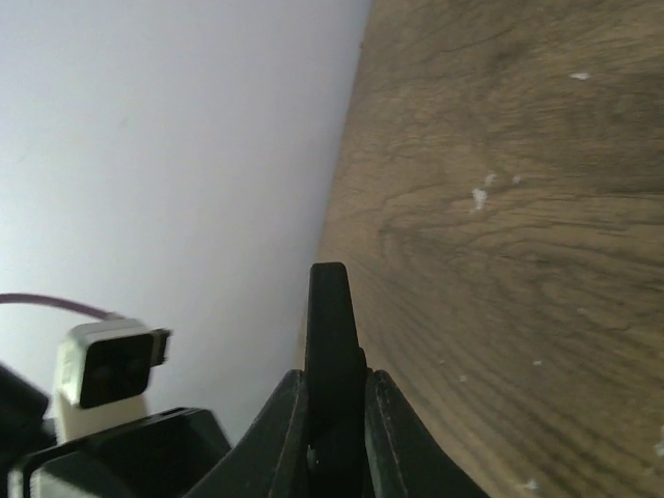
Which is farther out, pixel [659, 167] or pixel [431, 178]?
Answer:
pixel [431, 178]
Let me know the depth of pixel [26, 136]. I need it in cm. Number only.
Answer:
53.5
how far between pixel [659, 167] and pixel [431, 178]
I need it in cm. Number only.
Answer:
17.7
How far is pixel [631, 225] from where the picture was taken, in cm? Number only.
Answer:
16.7
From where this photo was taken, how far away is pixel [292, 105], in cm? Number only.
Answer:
62.0
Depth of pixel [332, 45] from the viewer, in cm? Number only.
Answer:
62.0
